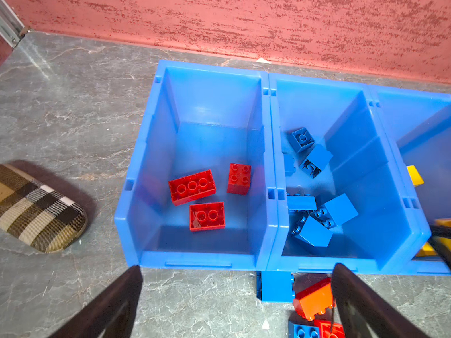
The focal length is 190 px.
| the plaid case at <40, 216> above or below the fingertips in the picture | Above. |
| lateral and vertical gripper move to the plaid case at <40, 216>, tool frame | Left by 24.0 centimeters, then down by 7.0 centimeters. |
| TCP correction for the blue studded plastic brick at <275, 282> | Right by 4.8 centimeters, then down by 13.9 centimeters. |
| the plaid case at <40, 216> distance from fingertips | 27.7 centimeters. |
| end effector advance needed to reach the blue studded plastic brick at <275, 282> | 8.6 centimeters. |
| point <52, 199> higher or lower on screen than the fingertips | Higher. |
